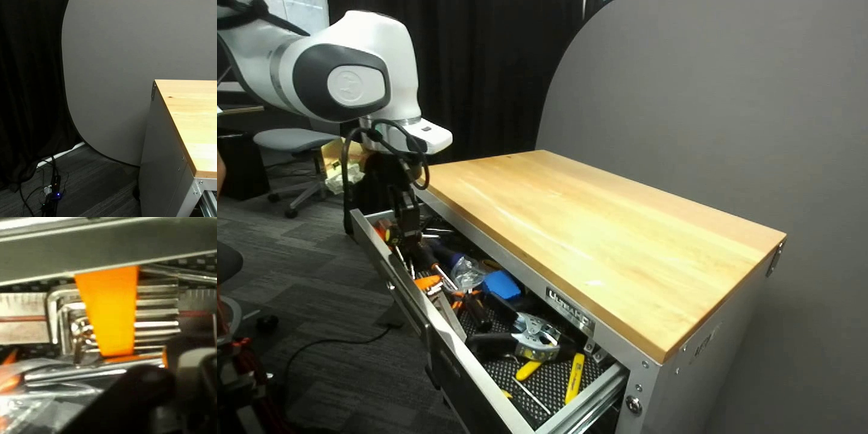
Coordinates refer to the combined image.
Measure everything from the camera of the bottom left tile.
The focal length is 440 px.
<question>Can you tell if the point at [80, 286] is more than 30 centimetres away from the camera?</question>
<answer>no</answer>
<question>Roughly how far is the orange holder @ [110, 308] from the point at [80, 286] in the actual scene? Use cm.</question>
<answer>1.7 centimetres</answer>
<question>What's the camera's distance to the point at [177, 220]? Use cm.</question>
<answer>16.1 centimetres</answer>
